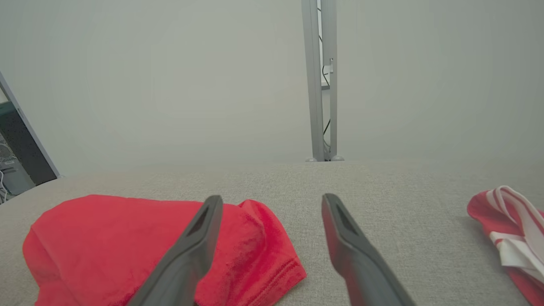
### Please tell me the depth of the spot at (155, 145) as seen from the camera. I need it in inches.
31.6

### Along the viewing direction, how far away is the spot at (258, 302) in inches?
6.9

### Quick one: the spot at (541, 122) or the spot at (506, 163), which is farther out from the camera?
spot at (541, 122)

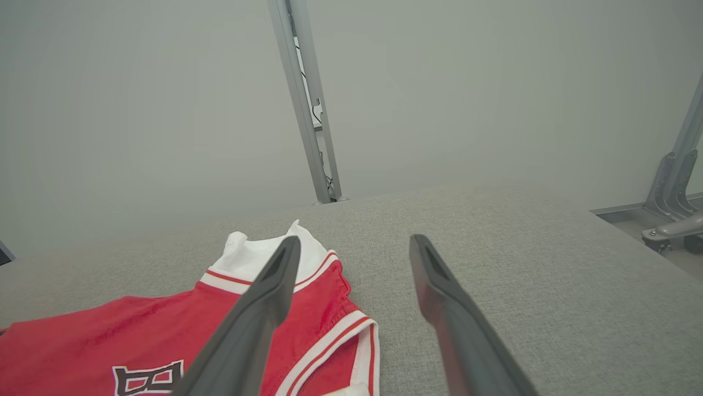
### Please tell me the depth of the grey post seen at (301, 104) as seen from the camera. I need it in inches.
25.5

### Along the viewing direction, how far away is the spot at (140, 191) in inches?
28.1

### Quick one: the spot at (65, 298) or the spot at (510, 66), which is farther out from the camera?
spot at (510, 66)

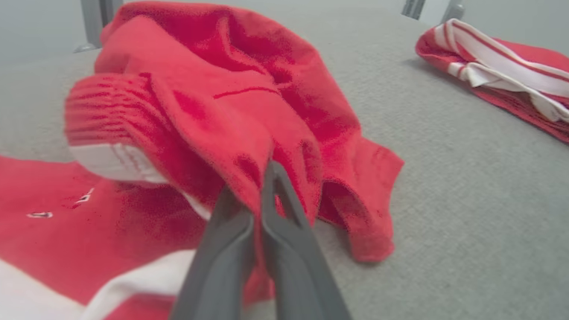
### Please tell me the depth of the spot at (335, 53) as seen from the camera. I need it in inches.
14.9

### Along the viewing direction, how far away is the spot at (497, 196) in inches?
9.7

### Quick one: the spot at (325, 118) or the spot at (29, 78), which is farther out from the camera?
spot at (29, 78)

